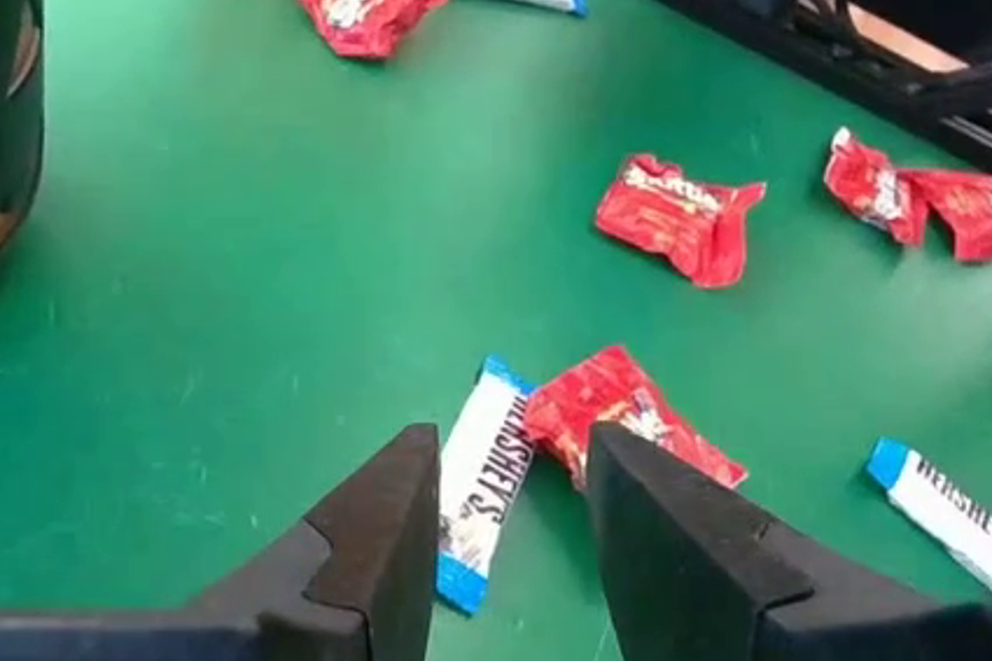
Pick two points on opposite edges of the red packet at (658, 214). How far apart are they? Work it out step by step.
Physical size ~ 7.3 cm
Endpoints: (603, 199), (744, 238)
Apparent size = sqrt((744 - 603)**2 + (238 - 199)**2) = 146 px
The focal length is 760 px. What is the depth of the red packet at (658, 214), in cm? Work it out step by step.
Depth = focal length * physical size / apparent size = 760 * 7.3 / 146 = 38.0 cm
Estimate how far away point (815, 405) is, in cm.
34.0
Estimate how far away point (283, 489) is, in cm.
24.3
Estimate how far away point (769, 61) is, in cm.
53.0
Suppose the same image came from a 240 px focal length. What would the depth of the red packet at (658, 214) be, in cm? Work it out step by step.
Depth = focal length * physical size / apparent size = 240 * 7.3 / 146 = 12.0 cm
